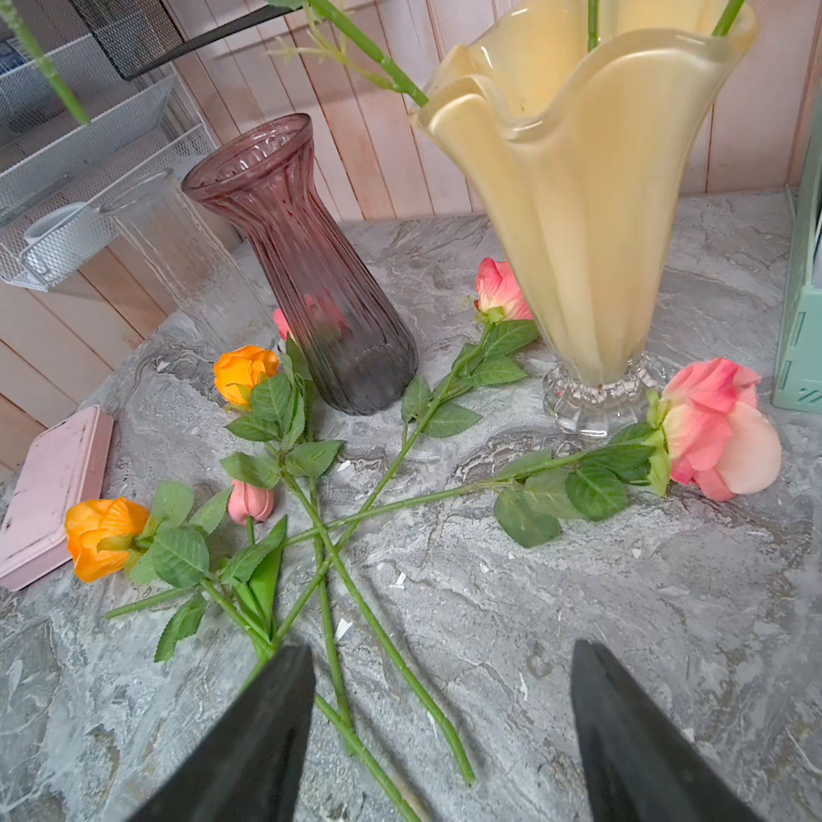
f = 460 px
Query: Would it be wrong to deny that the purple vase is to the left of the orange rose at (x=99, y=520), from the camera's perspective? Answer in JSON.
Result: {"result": "no"}
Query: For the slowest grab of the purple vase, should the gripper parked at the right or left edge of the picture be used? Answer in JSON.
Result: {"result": "right"}
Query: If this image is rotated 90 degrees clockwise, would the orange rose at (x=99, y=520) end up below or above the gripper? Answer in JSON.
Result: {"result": "above"}
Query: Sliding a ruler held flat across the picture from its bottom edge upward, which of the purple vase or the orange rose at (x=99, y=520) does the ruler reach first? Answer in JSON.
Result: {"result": "the orange rose"}
